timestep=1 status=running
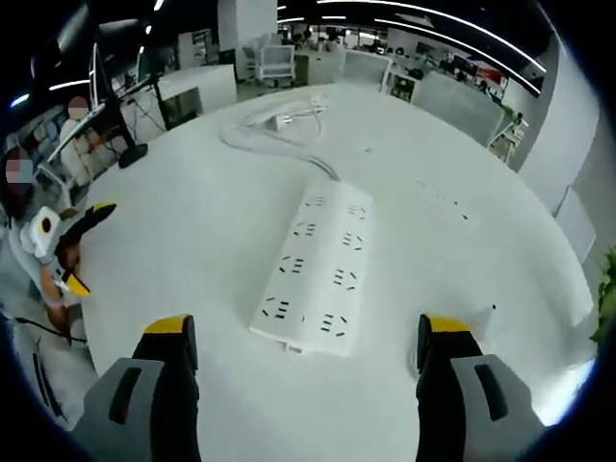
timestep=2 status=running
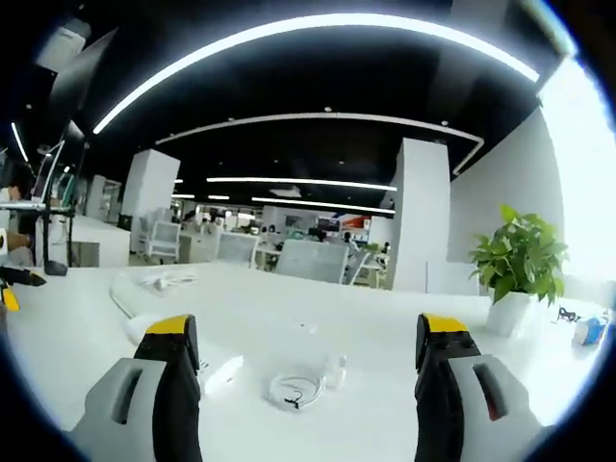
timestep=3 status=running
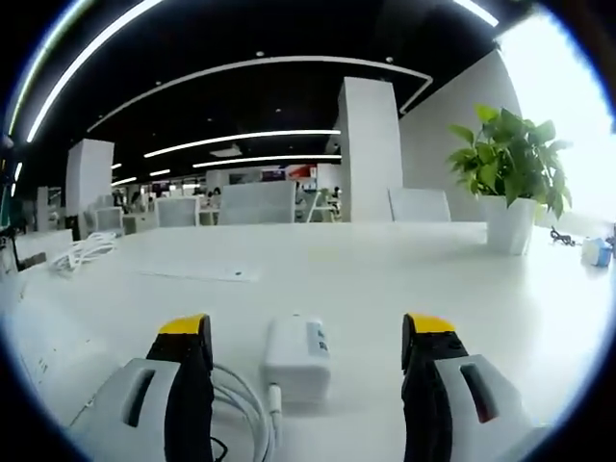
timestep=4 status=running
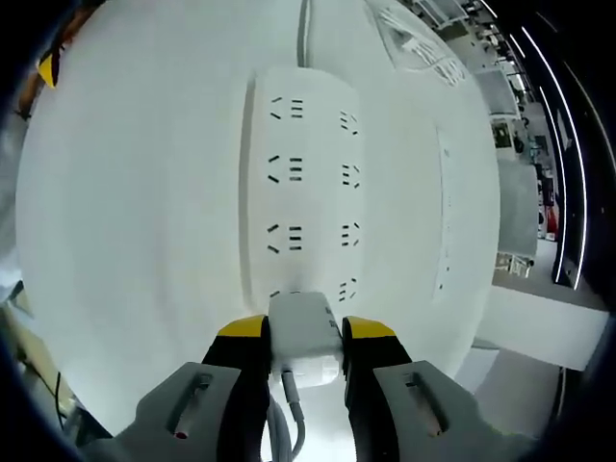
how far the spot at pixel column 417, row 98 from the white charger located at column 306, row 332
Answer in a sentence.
As the crow flies, the spot at pixel column 417, row 98 to the white charger located at column 306, row 332 is 33.6 cm.

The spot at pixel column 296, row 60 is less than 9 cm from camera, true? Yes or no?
no

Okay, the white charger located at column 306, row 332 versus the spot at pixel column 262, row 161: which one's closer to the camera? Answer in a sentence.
Of the white charger located at column 306, row 332 and the spot at pixel column 262, row 161, the shallower in depth is the white charger located at column 306, row 332.

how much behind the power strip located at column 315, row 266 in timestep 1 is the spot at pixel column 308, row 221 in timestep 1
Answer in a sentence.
Measured from the camera, the spot at pixel column 308, row 221 in timestep 1 sits behind the power strip located at column 315, row 266 in timestep 1 by 3.6 cm.

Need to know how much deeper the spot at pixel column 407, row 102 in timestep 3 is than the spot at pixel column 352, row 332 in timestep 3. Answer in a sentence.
Relative to the camera, the spot at pixel column 407, row 102 in timestep 3 is deeper than the spot at pixel column 352, row 332 in timestep 3 by 244.2 cm.

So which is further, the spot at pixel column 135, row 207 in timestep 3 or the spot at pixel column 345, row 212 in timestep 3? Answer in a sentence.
Of the spot at pixel column 135, row 207 in timestep 3 and the spot at pixel column 345, row 212 in timestep 3, the more remote from the camera is the spot at pixel column 135, row 207 in timestep 3.

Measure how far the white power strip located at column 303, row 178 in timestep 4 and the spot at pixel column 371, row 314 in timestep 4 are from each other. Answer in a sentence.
Taking depth into account, the white power strip located at column 303, row 178 in timestep 4 and the spot at pixel column 371, row 314 in timestep 4 are 17.9 cm apart.

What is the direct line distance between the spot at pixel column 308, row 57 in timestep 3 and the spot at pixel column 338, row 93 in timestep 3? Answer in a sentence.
Measured point to point, the spot at pixel column 308, row 57 in timestep 3 and the spot at pixel column 338, row 93 in timestep 3 are 98.6 cm apart.

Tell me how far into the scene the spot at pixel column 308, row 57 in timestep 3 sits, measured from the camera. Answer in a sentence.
Judging by eye, the spot at pixel column 308, row 57 in timestep 3 is 182.4 cm from the camera.

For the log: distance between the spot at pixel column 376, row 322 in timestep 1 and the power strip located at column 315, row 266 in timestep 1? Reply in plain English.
Straight-line distance, the spot at pixel column 376, row 322 in timestep 1 to the power strip located at column 315, row 266 in timestep 1: 9.1 cm.

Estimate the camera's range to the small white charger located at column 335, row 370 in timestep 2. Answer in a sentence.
The small white charger located at column 335, row 370 in timestep 2 is at a depth of 24.0 cm.

